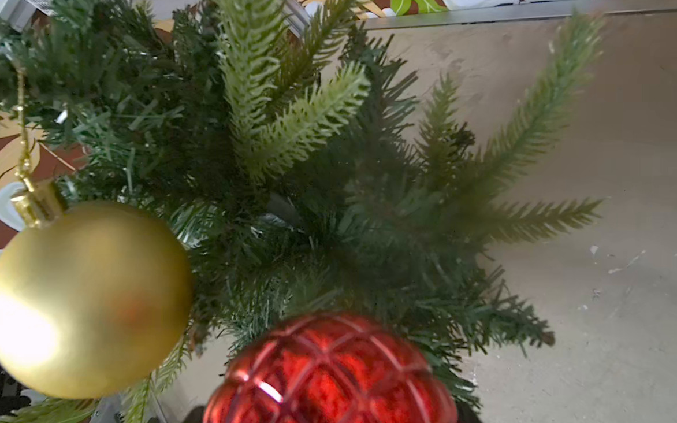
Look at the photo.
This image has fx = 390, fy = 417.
Is the spot at pixel (174, 296) more remote from the camera than the spot at pixel (594, 419)? Return a boolean.

false

depth of the spot at pixel (50, 334)
I need it in centimetres. Reply in plain English.

From the viewpoint of this photo, the spot at pixel (50, 334) is 10.4 cm away.

Straight-line distance, the spot at pixel (163, 282) to the spot at pixel (50, 83)? I need it in centimetres. Reply in plain English.

The spot at pixel (163, 282) and the spot at pixel (50, 83) are 6.3 cm apart.

